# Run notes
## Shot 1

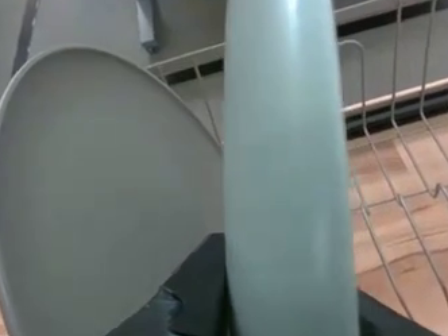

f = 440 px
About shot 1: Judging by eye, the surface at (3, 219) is 0.148 meters from the camera.
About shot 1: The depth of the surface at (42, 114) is 0.193 meters.
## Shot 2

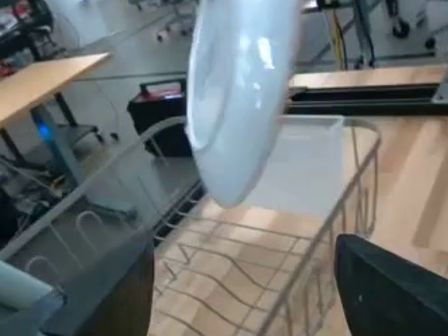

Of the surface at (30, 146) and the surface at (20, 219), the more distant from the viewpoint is the surface at (30, 146).
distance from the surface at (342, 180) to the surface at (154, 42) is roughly 4.937 meters
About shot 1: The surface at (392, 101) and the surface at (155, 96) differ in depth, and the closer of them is the surface at (155, 96).
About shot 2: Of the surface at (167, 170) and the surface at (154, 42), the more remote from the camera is the surface at (154, 42).
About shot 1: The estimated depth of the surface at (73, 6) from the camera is 2.149 meters.
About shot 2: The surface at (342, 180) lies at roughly 0.477 meters from the camera.
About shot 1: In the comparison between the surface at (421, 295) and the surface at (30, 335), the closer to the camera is the surface at (30, 335).
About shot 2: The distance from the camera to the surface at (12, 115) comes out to 1.755 meters.
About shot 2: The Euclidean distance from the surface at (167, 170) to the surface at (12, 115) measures 1.030 meters.
